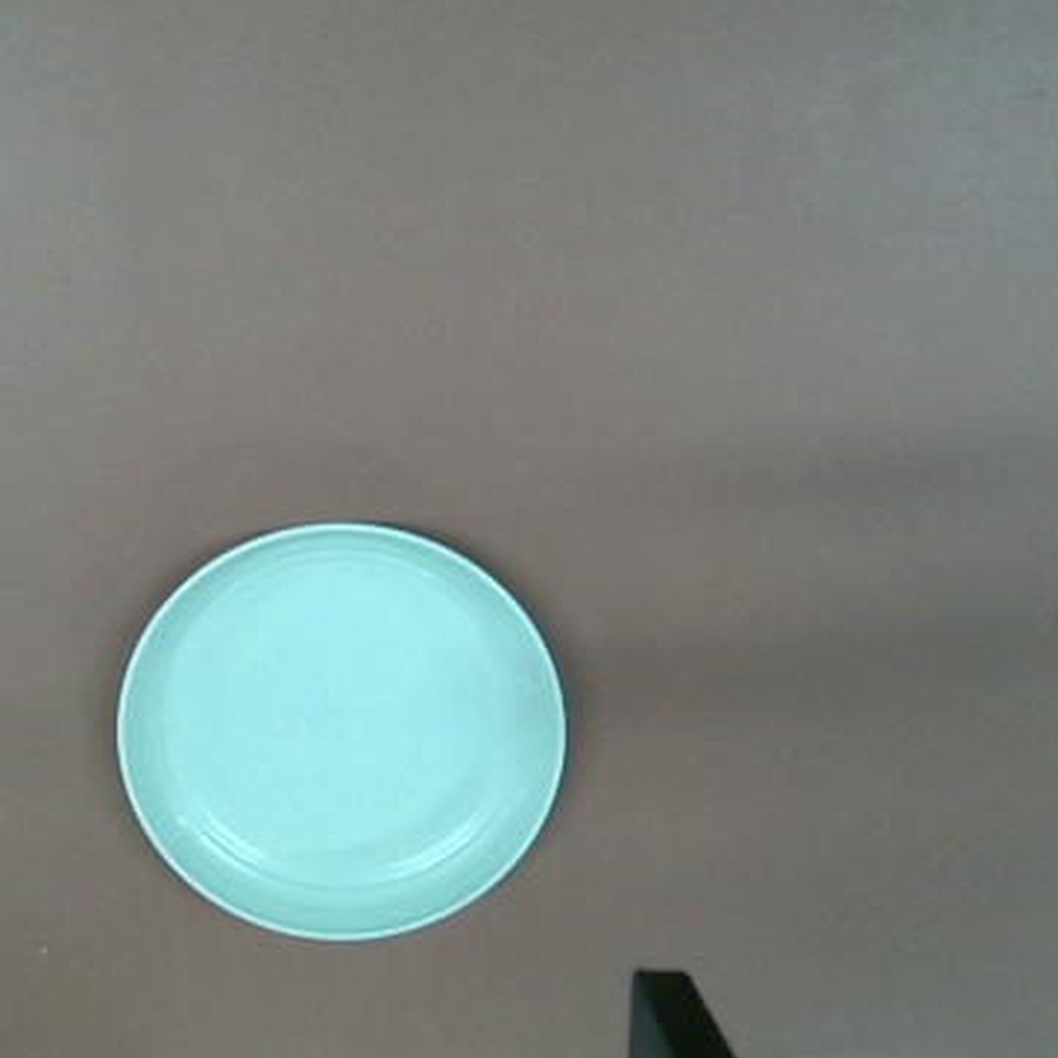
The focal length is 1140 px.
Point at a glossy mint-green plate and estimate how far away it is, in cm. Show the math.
Position in the image: (338, 701)
Edge pixels: (190, 580), (495, 884)
Apparent size = √((495 - 190)² + (884 - 580)²) = 431 px
Physical size ≈ 19.7 cm
Depth = focal length · physical size / apparent size = 1140 · 19.7 / 431 = 52.1 cm
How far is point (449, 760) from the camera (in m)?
0.527
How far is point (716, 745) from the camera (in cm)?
53.1
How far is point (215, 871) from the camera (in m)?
0.529
